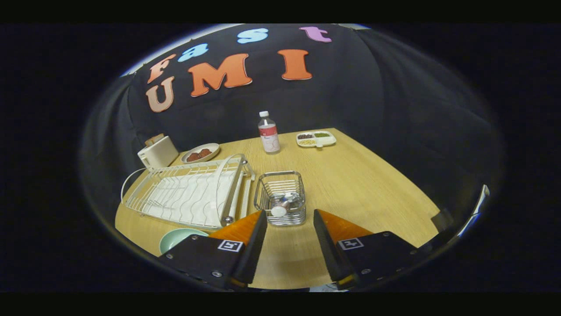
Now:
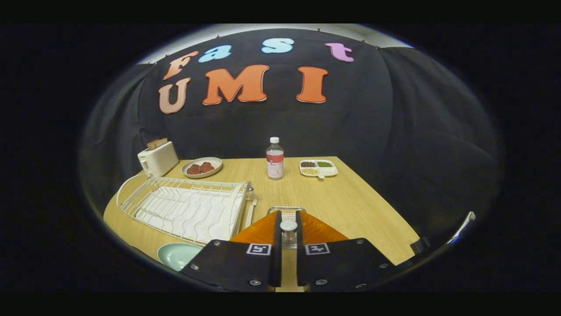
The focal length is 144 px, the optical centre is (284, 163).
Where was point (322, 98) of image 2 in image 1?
[308, 75]
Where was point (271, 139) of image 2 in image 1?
[261, 113]
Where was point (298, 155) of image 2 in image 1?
[294, 130]
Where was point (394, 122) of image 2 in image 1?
[387, 89]
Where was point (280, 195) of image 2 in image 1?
[278, 167]
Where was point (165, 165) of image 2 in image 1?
[166, 159]
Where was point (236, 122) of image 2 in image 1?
[226, 107]
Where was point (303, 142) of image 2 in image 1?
[297, 118]
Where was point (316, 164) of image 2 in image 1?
[313, 135]
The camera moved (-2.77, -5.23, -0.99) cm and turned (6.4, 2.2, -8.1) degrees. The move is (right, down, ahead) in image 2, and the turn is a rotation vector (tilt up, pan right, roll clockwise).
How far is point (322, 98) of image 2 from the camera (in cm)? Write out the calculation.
Match in image 1: (308, 75)
Lens distortion: too large to triangulate
Depth ≈ 62.1 cm
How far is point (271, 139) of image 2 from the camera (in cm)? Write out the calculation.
Match in image 1: (261, 113)
Lens distortion: too large to triangulate
Depth ≈ 46.1 cm
